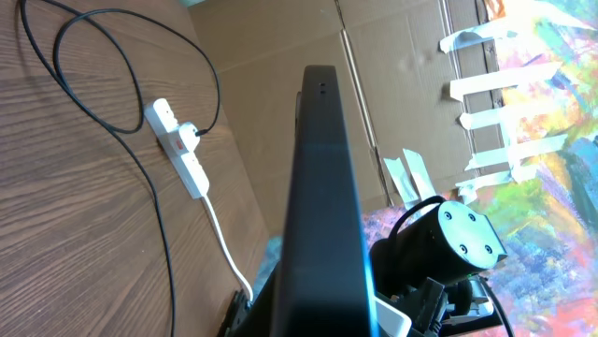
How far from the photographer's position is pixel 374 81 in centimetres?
95.8

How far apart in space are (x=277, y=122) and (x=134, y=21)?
0.500 meters

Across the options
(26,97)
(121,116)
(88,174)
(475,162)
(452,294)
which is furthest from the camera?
(475,162)

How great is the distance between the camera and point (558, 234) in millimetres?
1058

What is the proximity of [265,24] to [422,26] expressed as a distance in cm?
47.7

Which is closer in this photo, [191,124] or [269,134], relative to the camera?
[191,124]

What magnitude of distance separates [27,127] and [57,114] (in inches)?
1.83

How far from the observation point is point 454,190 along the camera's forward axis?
103.6 centimetres

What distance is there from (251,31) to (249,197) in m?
0.524

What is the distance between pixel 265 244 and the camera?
3.344ft

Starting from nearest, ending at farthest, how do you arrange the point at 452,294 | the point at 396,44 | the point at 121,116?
the point at 452,294 → the point at 121,116 → the point at 396,44

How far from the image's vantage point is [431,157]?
1011 millimetres

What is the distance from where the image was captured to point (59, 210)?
0.328 meters

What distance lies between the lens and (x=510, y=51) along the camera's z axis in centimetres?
91.5

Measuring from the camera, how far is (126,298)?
15.03 inches

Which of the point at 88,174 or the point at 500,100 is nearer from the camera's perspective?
the point at 88,174

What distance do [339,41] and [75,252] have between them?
85.6 centimetres

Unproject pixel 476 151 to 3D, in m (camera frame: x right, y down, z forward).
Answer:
(0.586, -0.059, 0.999)

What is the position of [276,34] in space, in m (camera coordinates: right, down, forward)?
(-0.074, -0.418, 0.940)

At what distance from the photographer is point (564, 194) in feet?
3.358

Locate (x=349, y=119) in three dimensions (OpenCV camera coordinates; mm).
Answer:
(163, -162, 992)

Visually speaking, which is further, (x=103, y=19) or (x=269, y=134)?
(x=269, y=134)

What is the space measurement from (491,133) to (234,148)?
84.0cm
